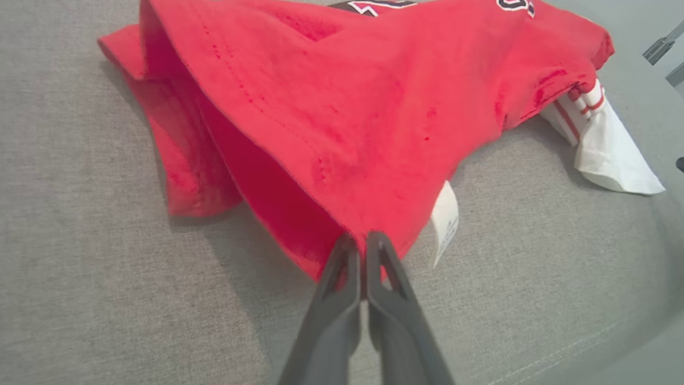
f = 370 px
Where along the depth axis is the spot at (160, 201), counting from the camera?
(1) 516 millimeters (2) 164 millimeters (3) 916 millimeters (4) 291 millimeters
(2)

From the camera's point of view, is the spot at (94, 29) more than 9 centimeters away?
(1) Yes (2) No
(1)

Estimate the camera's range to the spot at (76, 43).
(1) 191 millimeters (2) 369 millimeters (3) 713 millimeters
(1)

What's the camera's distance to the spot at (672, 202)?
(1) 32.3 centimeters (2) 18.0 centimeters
(1)

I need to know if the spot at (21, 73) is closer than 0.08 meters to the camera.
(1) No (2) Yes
(1)

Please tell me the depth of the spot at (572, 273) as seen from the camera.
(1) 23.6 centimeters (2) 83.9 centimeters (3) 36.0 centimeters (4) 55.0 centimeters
(1)

